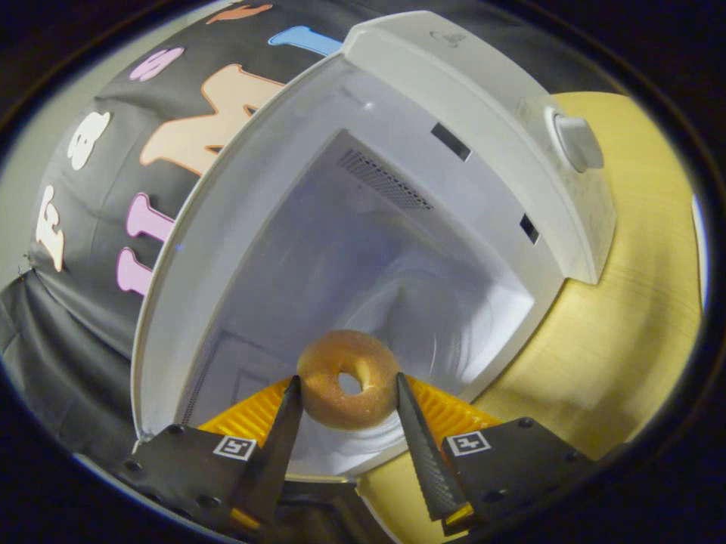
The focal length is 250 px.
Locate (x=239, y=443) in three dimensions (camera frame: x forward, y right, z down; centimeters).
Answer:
(5.3, -4.0, 6.6)

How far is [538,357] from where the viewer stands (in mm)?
165

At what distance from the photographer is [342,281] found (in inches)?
12.87

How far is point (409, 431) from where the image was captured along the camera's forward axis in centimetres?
9.0

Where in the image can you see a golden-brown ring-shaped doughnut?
[349, 379]

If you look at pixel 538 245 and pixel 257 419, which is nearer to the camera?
pixel 257 419

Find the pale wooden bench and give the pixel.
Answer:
(617, 340)

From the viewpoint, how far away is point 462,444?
5.7 cm

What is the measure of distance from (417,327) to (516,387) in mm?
131

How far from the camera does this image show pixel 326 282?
321 millimetres

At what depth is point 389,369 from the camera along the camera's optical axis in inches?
5.37

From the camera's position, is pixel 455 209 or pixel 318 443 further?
pixel 318 443

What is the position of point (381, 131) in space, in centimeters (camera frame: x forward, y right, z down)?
(8.4, 0.9, -6.6)

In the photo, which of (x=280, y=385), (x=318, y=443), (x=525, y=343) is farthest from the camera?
(x=318, y=443)

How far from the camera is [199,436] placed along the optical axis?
0.164 ft

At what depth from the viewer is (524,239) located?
126mm

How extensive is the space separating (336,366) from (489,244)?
12.0 centimetres

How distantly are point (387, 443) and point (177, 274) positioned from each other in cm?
23.3

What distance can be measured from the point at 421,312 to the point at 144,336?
0.25 metres

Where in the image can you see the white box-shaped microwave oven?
(466, 113)
